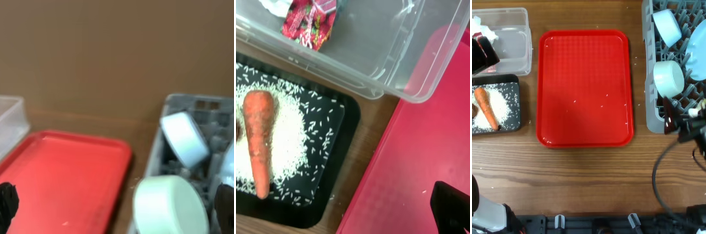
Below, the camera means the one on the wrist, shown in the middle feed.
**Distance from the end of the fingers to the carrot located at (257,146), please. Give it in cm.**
About 18.8 centimetres straight-line.

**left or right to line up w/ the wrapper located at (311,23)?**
Going by the photo, left.

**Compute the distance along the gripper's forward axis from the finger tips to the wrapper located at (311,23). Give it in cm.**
Still 21.4 centimetres.

